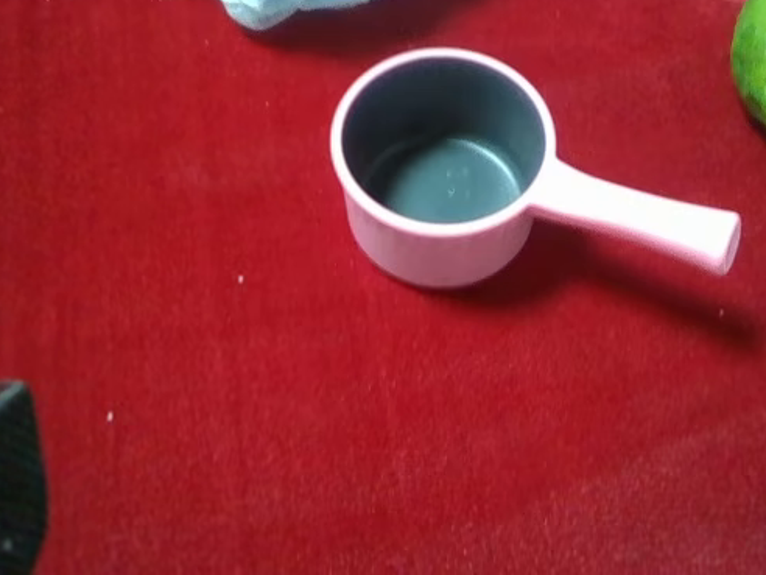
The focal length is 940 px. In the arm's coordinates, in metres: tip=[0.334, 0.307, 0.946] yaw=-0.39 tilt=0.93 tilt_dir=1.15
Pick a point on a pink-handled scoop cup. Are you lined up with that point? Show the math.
Pink-handled scoop cup: at (447, 172)
Where the gripper would land if lowered straight down: below the image
Gap right in the image ~ 0.026 m
Gap up in the image ~ 0.189 m
Image right, in the arm's axes = (cos(yaw), sin(yaw)) = (cos(-0.39), sin(-0.39)) = (0.925, -0.380)
Image up, in the arm's axes = (-sin(yaw), cos(yaw)) = (0.380, 0.925)
Move = gap right * image right + gap up * image up = 0.026 * (0.925, -0.380) + 0.189 * (0.380, 0.925) = (0.096, 0.165) m
New position = tip + move = (0.334, 0.307) + (0.096, 0.165) = (0.430, 0.472) m
Length of the move = sqrt(0.096**2 + 0.165**2) = 0.191 m
Lined up (within 0.02 m)? 0.191 >= 0.02, so no
